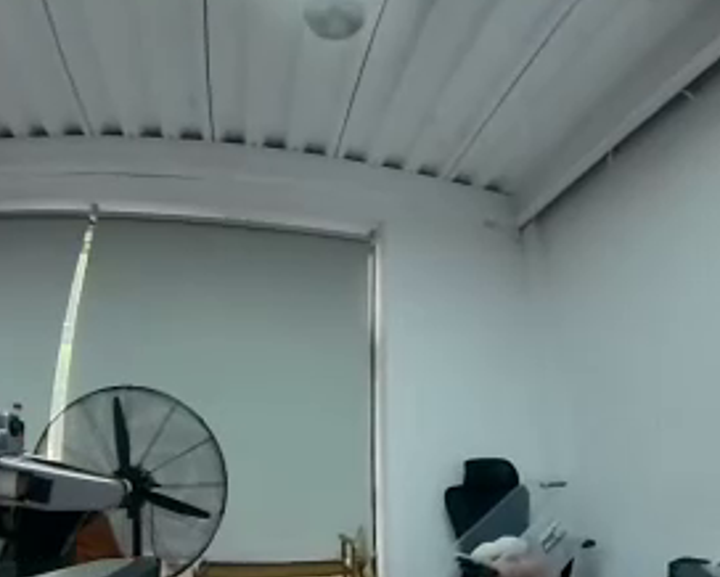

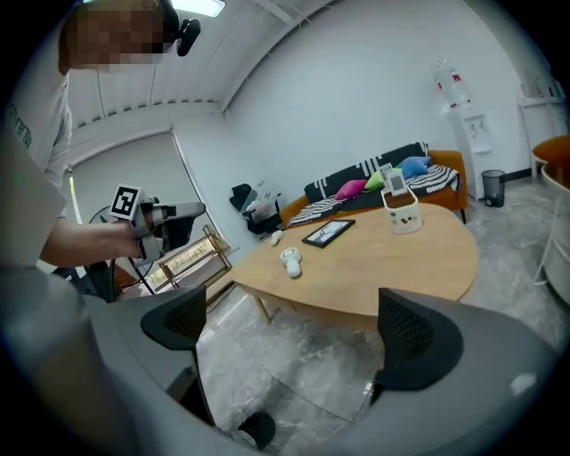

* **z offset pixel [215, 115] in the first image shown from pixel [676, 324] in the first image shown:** 0.66 meters
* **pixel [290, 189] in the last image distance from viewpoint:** 2.10 meters
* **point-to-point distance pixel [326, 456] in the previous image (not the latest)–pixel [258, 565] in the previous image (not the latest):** 0.66 meters
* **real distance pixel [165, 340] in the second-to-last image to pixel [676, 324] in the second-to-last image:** 2.55 meters
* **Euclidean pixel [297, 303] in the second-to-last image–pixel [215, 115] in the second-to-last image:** 1.14 meters
